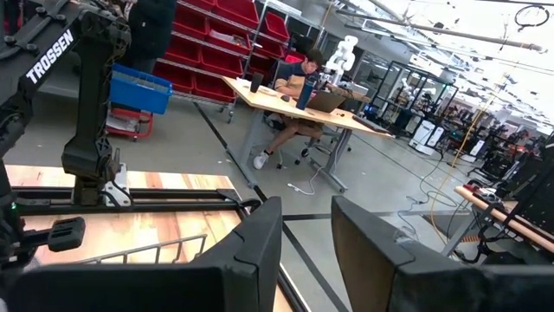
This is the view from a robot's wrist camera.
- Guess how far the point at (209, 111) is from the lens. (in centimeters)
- In this image, the depth of the point at (209, 111) is roughly 392.1 centimeters.
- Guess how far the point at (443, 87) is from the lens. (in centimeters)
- In this image, the depth of the point at (443, 87) is roughly 516.6 centimeters.
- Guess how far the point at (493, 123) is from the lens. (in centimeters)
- In this image, the depth of the point at (493, 123) is roughly 500.6 centimeters.
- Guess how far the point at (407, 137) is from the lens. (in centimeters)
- In this image, the depth of the point at (407, 137) is roughly 565.5 centimeters.
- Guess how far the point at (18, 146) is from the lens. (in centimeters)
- In this image, the depth of the point at (18, 146) is roughly 188.8 centimeters.
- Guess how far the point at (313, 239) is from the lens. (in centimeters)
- In this image, the depth of the point at (313, 239) is roughly 220.6 centimeters.
